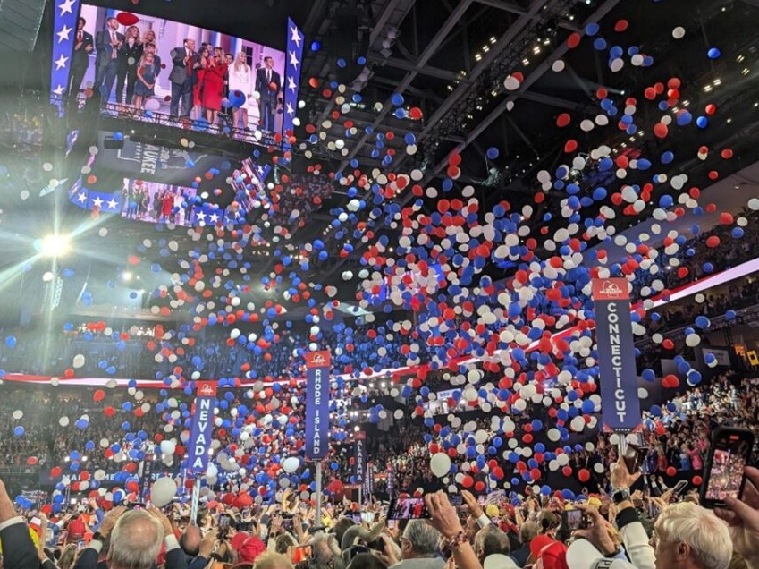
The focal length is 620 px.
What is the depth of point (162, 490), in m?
3.898
